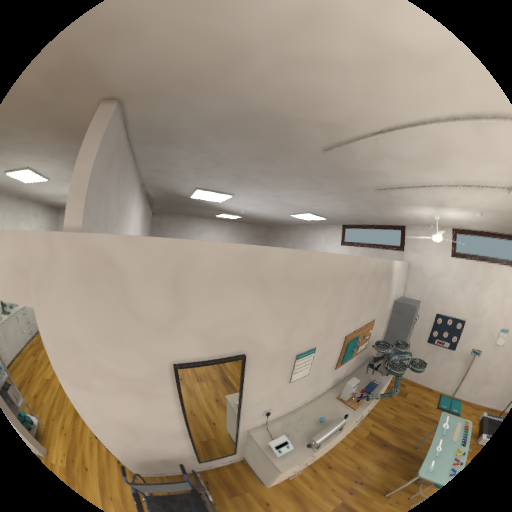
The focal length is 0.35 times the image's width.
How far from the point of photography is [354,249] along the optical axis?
3.987 m

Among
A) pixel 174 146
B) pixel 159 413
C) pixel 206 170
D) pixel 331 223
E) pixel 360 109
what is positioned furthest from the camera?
pixel 331 223

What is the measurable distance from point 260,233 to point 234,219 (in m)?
1.695

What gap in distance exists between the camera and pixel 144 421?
635 mm

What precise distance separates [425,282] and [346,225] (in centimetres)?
245.4

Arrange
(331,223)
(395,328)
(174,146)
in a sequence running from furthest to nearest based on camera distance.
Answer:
(331,223) → (395,328) → (174,146)

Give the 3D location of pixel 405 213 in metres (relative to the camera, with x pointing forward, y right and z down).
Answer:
(2.078, 2.357, -0.670)

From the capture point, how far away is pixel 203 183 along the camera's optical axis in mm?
2217

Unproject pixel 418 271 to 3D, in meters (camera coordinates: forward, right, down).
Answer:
(2.543, 3.263, 0.311)

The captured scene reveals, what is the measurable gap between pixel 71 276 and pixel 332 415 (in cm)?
233.3

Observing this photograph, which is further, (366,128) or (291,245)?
(291,245)

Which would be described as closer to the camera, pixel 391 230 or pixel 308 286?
pixel 308 286

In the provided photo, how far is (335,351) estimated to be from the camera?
4.924ft

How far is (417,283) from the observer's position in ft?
8.335

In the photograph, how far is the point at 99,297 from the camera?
551mm

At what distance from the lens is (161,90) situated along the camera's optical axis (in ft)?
1.774

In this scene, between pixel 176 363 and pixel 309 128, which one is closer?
pixel 176 363

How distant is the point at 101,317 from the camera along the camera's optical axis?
21.86 inches

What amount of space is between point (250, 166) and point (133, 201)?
150.7 centimetres

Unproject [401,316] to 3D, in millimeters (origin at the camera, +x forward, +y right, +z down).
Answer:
(2223, 2481, 1031)

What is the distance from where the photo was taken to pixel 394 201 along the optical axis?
1.756 meters

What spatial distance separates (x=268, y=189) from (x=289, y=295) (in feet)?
5.532

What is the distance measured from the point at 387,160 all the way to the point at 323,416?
2.309m
